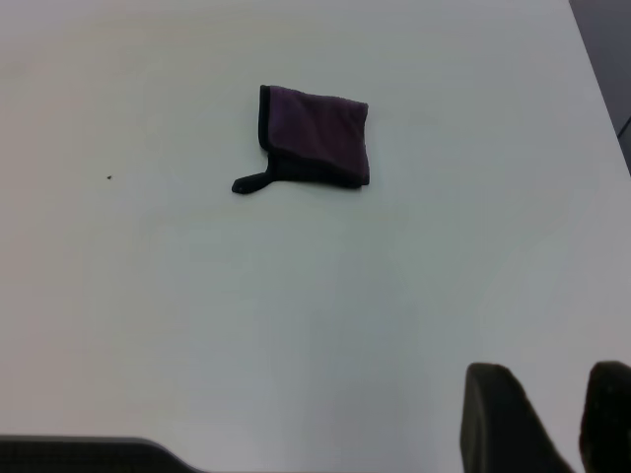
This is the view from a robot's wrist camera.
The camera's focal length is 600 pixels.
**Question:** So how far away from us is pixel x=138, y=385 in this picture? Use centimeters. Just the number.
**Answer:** 47.2

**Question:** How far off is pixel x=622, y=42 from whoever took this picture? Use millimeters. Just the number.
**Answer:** 914

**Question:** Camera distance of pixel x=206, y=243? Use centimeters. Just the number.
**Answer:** 54.3

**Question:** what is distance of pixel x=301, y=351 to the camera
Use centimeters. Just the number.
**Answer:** 49.3

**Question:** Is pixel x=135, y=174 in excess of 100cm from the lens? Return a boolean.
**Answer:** false

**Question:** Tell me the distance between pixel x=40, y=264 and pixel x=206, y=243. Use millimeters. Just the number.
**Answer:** 142

